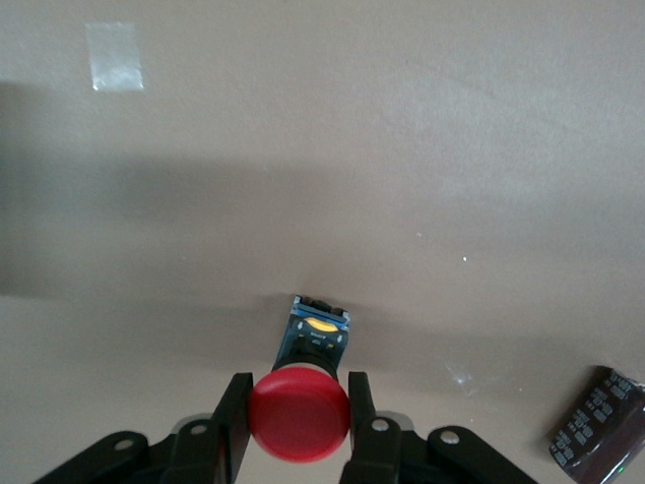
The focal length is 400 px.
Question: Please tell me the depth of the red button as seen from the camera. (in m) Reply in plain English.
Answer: In this image, the depth of the red button is roughly 0.142 m.

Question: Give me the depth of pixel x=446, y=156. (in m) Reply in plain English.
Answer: Pixel x=446, y=156 lies at roughly 0.195 m from the camera.

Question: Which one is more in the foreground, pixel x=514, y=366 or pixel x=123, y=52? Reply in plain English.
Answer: Of pixel x=123, y=52 and pixel x=514, y=366, the one nearer the lens is pixel x=123, y=52.

